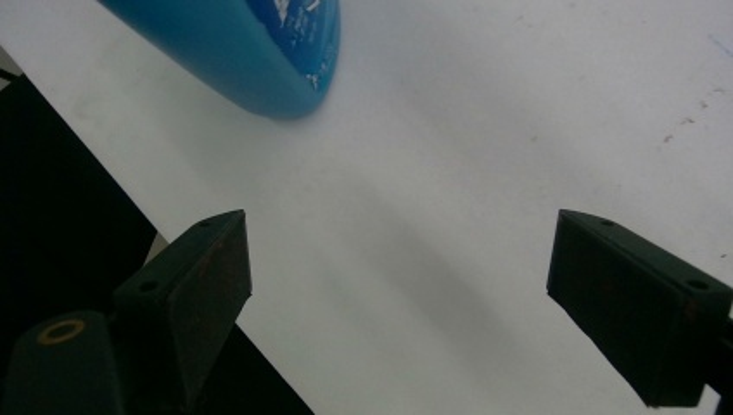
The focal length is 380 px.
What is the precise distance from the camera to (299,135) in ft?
0.617

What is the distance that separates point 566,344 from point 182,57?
18.9 cm

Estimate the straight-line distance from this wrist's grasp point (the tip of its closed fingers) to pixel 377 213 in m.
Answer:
0.069

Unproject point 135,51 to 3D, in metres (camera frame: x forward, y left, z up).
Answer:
(0.201, 0.124, 0.084)

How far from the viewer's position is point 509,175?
174 mm

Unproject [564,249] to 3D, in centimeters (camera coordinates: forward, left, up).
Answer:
(9.3, -4.9, -1.1)

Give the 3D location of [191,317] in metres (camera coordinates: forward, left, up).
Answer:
(0.069, 0.032, -0.020)

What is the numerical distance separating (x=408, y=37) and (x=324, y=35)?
4.7cm

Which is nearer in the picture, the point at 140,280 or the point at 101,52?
the point at 140,280

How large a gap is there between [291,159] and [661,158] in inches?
6.68

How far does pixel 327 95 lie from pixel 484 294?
0.399 feet

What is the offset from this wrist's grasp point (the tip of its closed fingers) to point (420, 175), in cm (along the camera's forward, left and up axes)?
(6.7, -1.7, 2.2)

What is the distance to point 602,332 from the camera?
0.264 feet

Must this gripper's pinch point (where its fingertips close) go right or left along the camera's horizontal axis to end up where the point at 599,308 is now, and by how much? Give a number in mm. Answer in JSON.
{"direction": "right", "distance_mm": 42}

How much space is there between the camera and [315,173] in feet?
0.611

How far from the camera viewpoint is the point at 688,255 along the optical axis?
0.162 meters

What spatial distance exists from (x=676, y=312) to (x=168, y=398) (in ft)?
0.289

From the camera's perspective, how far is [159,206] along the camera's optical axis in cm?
19.6

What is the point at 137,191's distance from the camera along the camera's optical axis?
7.81 inches

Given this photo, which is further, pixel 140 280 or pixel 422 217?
pixel 422 217

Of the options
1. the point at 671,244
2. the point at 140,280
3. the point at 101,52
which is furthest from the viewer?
the point at 101,52

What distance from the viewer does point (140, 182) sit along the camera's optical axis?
19.8 cm

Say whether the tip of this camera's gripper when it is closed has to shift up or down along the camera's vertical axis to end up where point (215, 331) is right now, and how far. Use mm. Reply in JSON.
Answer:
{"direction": "down", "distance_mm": 20}

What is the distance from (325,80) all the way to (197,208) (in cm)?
9.3

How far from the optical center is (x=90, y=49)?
204 mm

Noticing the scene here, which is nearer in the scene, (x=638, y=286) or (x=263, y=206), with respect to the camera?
(x=638, y=286)

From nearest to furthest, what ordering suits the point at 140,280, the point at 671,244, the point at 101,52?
1. the point at 140,280
2. the point at 671,244
3. the point at 101,52
